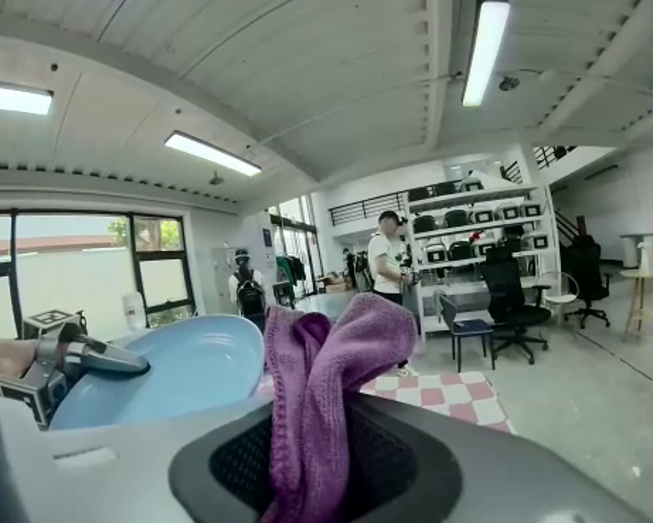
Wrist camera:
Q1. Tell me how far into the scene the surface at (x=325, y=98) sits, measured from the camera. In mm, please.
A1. 1994 millimetres

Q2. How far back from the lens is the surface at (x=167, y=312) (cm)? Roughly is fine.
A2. 292 centimetres

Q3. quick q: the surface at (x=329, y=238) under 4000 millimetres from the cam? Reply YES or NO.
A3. NO

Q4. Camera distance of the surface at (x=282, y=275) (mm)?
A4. 5163 millimetres

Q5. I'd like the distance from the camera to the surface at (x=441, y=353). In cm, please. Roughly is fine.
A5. 211 centimetres

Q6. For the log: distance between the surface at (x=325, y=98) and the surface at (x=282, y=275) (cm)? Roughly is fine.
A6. 392 centimetres

